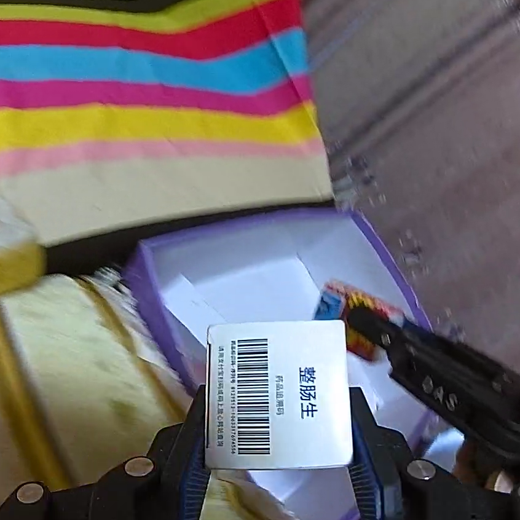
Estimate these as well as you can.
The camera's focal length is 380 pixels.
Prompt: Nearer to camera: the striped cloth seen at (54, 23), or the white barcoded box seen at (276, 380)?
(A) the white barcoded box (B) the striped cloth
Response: (A) the white barcoded box

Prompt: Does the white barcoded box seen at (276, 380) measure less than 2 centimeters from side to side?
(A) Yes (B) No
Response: (B) No

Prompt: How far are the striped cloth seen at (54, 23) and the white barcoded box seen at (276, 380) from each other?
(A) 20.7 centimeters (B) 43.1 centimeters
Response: (B) 43.1 centimeters

